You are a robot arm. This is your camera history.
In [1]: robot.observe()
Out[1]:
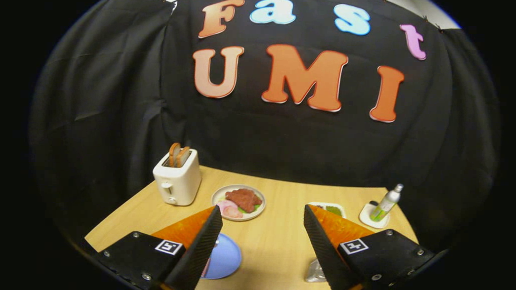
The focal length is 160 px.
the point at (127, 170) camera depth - 82 cm
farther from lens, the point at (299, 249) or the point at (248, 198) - The point at (248, 198)
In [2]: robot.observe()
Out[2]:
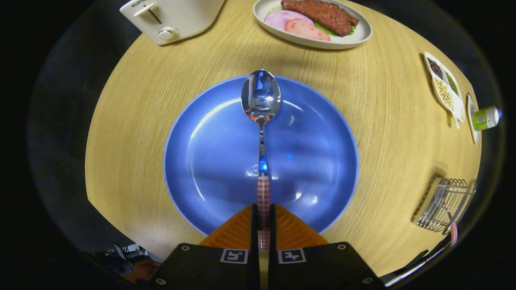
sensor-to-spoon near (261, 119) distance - 15 cm
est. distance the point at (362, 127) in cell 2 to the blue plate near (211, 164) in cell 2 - 19 cm
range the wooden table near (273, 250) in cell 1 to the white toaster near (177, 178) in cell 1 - 37 cm
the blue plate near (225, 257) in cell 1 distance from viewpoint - 32 cm
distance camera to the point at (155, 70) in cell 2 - 22 cm
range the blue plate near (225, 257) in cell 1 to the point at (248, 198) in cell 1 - 27 cm
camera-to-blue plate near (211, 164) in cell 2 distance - 18 cm
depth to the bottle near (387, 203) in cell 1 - 39 cm
